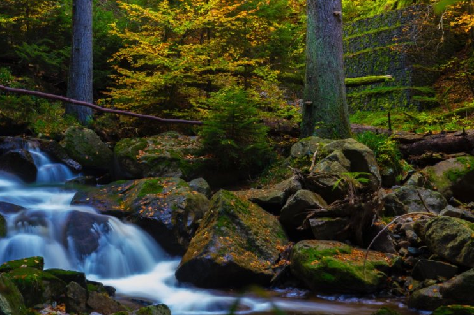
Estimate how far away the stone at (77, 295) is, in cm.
471.1
